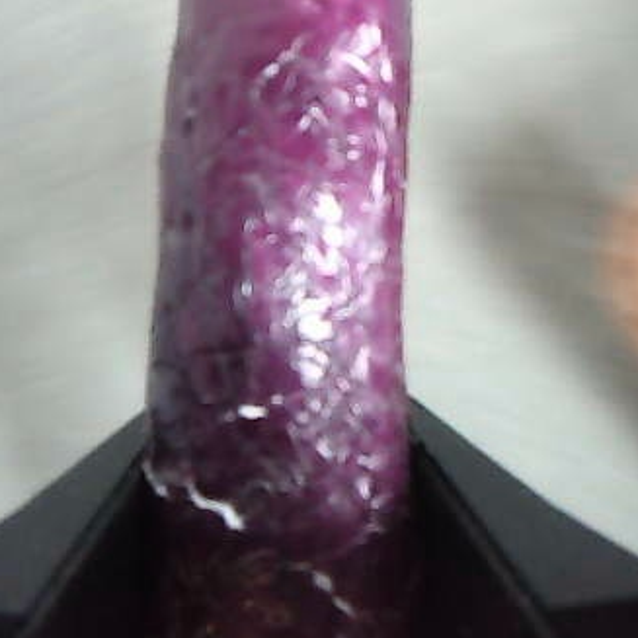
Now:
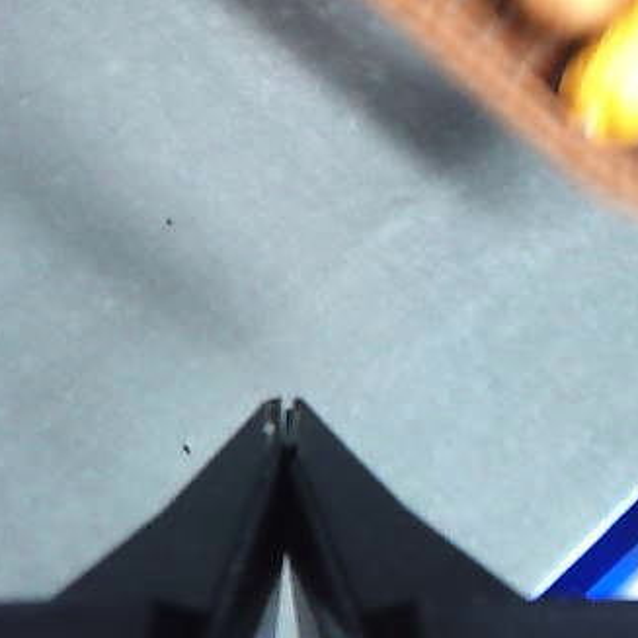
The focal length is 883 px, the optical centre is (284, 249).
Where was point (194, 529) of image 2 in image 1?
on the gripper
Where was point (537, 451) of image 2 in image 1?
out of view
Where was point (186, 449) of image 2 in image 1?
out of view
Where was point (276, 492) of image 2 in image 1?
on the gripper
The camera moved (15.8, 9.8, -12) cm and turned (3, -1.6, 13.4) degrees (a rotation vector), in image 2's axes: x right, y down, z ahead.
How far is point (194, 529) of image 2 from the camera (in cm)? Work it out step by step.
Match in image 1: it moves with the camera, so can't triangulate
Estimated depth ~ 9.0 cm
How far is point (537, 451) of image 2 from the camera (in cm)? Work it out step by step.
Match in image 1: out of view, so can't triangulate
Estimated depth ~ 42.8 cm
